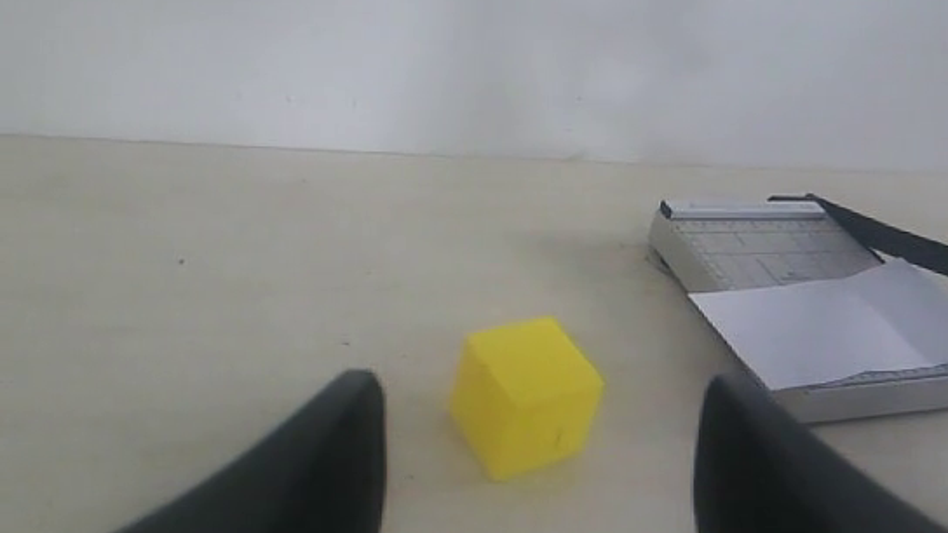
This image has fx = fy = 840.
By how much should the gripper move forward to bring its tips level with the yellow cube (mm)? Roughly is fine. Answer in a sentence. That'd be 297 millimeters.
